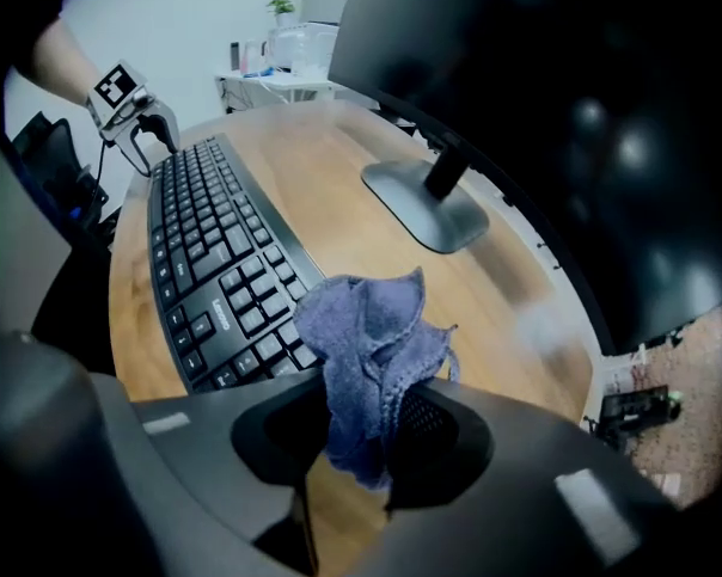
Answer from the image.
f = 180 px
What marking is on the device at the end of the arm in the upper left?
A black-and-white square marker

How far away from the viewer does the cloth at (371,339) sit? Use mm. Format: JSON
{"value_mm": 85}

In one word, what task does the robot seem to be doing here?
Cleaning

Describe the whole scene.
A gripper holds a crumpled bluish-purple cloth over a wooden desk, next to a black keyboard and a monitor on a stand. Another gripper with a black-and-white marker on it reaches in near the far end of the keyboard. In the background there is a white table with some items and a plant against a pale wall.

